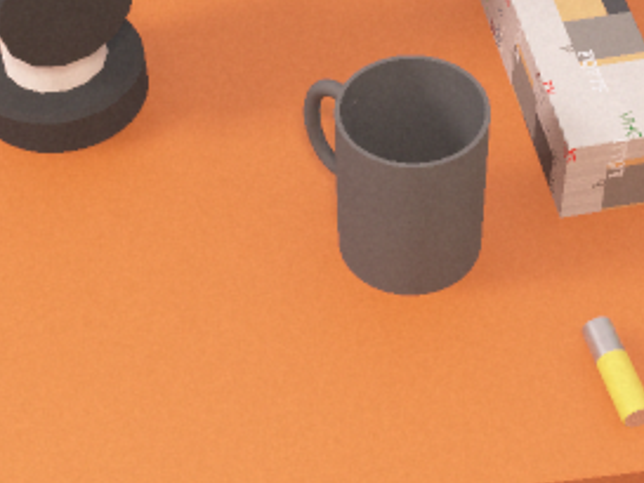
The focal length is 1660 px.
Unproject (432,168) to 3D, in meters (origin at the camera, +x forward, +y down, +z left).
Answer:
(0.898, -0.039, -0.060)

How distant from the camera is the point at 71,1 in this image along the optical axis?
38.65 inches

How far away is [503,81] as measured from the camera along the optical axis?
3.588ft

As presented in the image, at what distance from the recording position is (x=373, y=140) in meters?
0.993

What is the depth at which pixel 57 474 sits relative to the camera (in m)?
0.911

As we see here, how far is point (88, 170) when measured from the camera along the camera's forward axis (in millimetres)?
1053

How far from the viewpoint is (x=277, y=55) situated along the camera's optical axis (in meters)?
1.115

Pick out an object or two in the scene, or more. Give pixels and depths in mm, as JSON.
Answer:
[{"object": "battery", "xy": [616, 371], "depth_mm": 923}, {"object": "mug", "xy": [406, 203], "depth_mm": 919}]

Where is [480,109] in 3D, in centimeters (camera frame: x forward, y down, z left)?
(93.9, -7.5, -8.9)

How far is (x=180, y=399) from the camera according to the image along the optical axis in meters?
0.940

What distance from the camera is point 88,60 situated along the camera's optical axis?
3.427 ft
